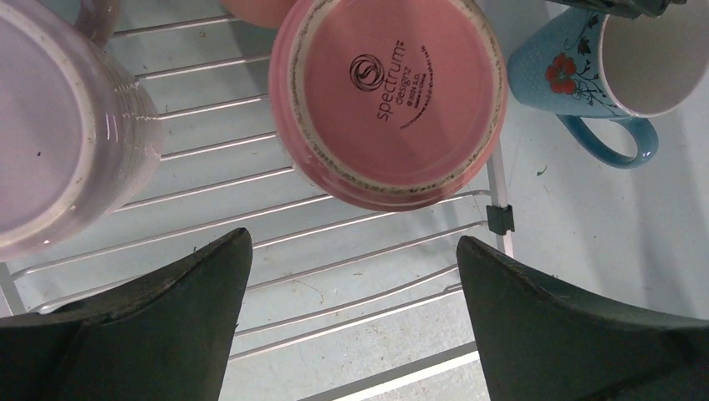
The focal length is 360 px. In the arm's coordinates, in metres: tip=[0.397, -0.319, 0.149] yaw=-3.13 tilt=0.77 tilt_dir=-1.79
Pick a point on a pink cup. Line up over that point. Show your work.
Pink cup: pixel (387, 79)
Going straight down, the gripper lands at: (316, 200)
Offset right in the picture ≈ 0.010 m
Offset up in the picture ≈ 0.064 m
Picture right, in the arm's axes = (cos(yaw), sin(yaw)) = (cos(-3.13), sin(-3.13)) = (-1.000, -0.012)
Picture up, in the arm's axes = (-sin(yaw), cos(yaw)) = (0.012, -1.000)
Move = offset right × picture right + offset up × picture up = 0.010 × (-1.000, -0.012) + 0.064 × (0.012, -1.000) = (-0.009, -0.064) m
Target = tip + move = (0.397, -0.319) + (-0.009, -0.064) = (0.388, -0.383) m
Length of the move = √((-0.009)² + (-0.064)²) = 0.065 m
Already lined up (within 0.02 m)? 0.065 ≥ 0.02, so no
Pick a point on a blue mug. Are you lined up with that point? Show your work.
Blue mug: pixel (574, 85)
Going straight down, the gripper lands at: (316, 200)
Offset right in the picture ≈ 0.152 m
Offset up in the picture ≈ 0.078 m
Picture right, in the arm's axes = (cos(yaw), sin(yaw)) = (cos(-3.13), sin(-3.13)) = (-1.000, -0.012)
Picture up, in the arm's axes = (-sin(yaw), cos(yaw)) = (0.012, -1.000)
Move = offset right × picture right + offset up × picture up = 0.152 × (-1.000, -0.012) + 0.078 × (0.012, -1.000) = (-0.151, -0.080) m
Target = tip + move = (0.397, -0.319) + (-0.151, -0.080) = (0.246, -0.399) m
Length of the move = √((-0.151)² + (-0.080)²) = 0.171 m
Lined up (within 0.02 m)? 0.171 ≥ 0.02, so no
